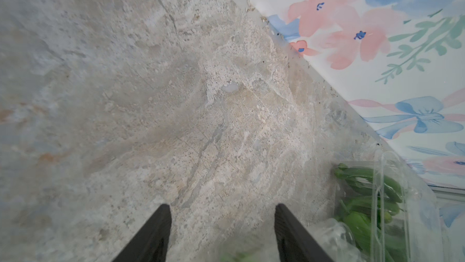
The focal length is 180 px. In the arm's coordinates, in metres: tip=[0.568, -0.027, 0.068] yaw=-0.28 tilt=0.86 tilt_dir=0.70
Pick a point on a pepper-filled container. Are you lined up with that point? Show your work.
Pepper-filled container: at (387, 209)
Where the gripper would land if lowered straight down: (189, 193)
Offset right in the picture ≈ 0.263 m
Offset up in the picture ≈ -0.042 m
Picture right, in the arm's axes = (cos(yaw), sin(yaw)) = (cos(-0.28), sin(-0.28)) = (0.961, -0.276)
Picture up, in the arm's axes = (-sin(yaw), cos(yaw)) = (0.276, 0.961)
Move = offset right × picture right + offset up × picture up = 0.263 × (0.961, -0.276) + (-0.042) × (0.276, 0.961) = (0.241, -0.113) m
New position = tip + move = (0.568, -0.027) + (0.241, -0.113) = (0.809, -0.140) m
Distance to move = √(0.241² + (-0.113)²) = 0.266 m
Lined up (within 0.02 m)? 0.266 ≥ 0.02, so no
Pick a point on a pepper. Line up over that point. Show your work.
Pepper: at (349, 174)
Where the gripper would land if lowered straight down: (189, 193)
Offset right in the picture ≈ 0.222 m
Offset up in the picture ≈ 0.000 m
Picture right, in the arm's axes = (cos(yaw), sin(yaw)) = (cos(-0.28), sin(-0.28)) = (0.961, -0.276)
Picture up, in the arm's axes = (-sin(yaw), cos(yaw)) = (0.276, 0.961)
Move = offset right × picture right + offset up × picture up = 0.222 × (0.961, -0.276) + 0.000 × (0.276, 0.961) = (0.213, -0.061) m
New position = tip + move = (0.568, -0.027) + (0.213, -0.061) = (0.781, -0.088) m
Distance to move = √(0.213² + (-0.061)²) = 0.222 m
Already lined up (within 0.02 m)? 0.222 ≥ 0.02, so no
